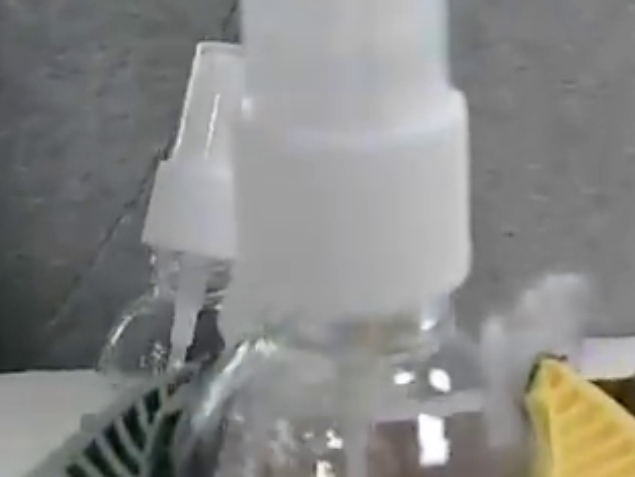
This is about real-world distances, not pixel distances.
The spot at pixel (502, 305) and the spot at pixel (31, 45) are 8.5 in apart.
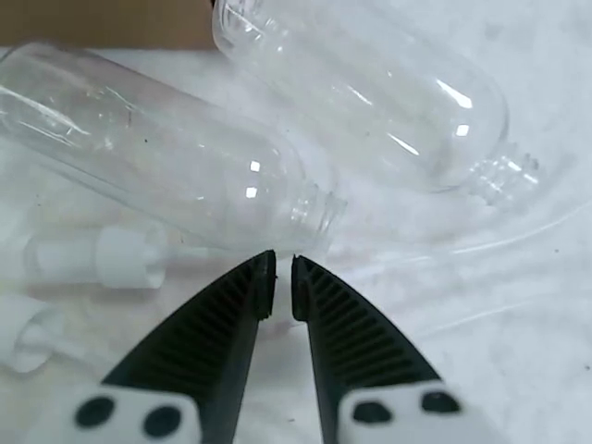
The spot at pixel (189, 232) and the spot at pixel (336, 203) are 2.3 in apart.
